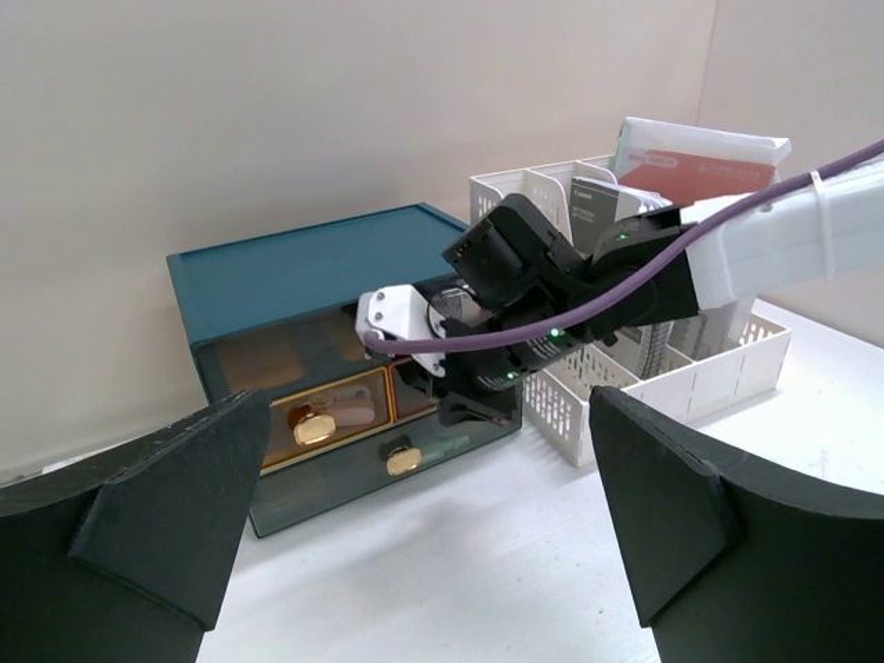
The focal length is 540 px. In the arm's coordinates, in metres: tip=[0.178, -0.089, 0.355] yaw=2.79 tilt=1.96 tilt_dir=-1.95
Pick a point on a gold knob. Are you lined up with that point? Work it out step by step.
Gold knob: pixel (404, 459)
Where the gripper would land, going straight down: below the picture
Gap right in the picture ≈ -0.054 m
Gap up in the picture ≈ 0.320 m
Picture right, in the arm's axes = (cos(yaw), sin(yaw)) = (cos(2.79), sin(2.79)) = (-0.939, 0.344)
Picture up, in the arm's axes = (-sin(yaw), cos(yaw)) = (-0.344, -0.939)
Move = gap right × picture right + gap up × picture up = -0.054 × (-0.939, 0.344) + 0.320 × (-0.344, -0.939) = (-0.059, -0.319) m
New position = tip + move = (0.178, -0.089) + (-0.059, -0.319) = (0.119, -0.408) m
Length of the move = √((-0.059)² + (-0.319)²) = 0.324 m
Lined up (within 0.02 m)? 0.324 ≥ 0.02, so no
